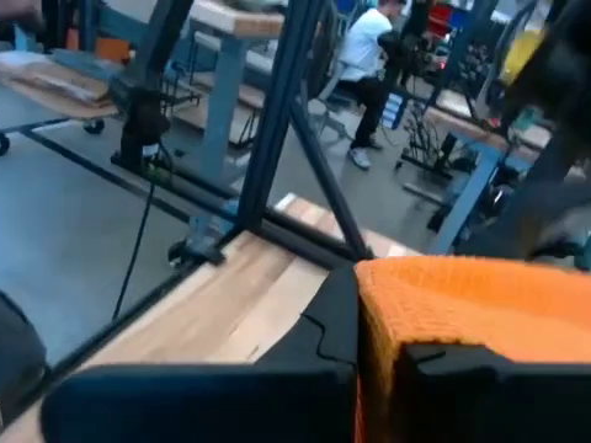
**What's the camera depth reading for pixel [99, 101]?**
The camera is 1.70 metres from pixel [99, 101].

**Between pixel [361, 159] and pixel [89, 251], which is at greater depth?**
The more distant is pixel [361, 159].

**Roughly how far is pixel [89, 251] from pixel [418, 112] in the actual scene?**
Looks like 1.65 metres.

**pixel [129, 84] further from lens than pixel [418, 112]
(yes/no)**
No

